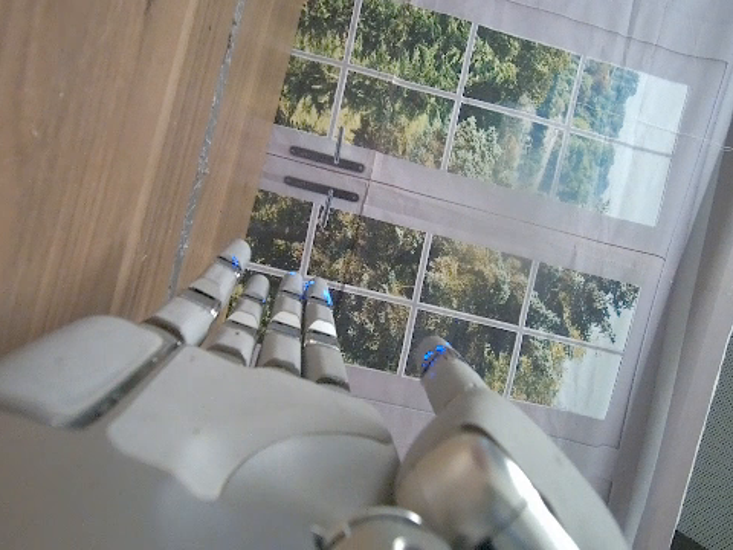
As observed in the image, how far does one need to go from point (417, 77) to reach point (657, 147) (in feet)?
1.417

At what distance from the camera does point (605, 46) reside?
0.635 m

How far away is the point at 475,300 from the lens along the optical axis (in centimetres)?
60.5

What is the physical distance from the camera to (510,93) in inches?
23.98

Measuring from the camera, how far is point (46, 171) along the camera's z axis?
0.395 ft

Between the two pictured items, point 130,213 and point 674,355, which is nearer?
point 130,213

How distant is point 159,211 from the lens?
0.725ft

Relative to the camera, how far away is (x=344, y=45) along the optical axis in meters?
0.562

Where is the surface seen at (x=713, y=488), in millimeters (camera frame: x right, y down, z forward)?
(1060, 610, 1158)

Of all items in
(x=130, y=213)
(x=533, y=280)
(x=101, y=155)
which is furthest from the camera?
(x=533, y=280)

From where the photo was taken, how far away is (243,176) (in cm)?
41.9

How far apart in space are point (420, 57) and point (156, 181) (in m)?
0.514

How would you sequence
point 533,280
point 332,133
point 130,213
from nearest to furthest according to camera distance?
point 130,213 < point 332,133 < point 533,280

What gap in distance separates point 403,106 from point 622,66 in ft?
1.249

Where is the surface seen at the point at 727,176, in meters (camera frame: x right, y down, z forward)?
(0.614, -0.155, 0.664)

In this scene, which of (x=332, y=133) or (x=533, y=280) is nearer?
(x=332, y=133)

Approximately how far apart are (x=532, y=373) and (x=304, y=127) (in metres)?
0.547

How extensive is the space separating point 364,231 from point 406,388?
0.255 meters

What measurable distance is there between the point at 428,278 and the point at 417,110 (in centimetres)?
25.7

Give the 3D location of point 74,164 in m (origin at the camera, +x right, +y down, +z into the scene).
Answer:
(-0.124, -0.043, 0.134)

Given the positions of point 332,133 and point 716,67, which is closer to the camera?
point 332,133

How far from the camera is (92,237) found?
156 millimetres

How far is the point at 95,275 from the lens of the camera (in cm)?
16.5
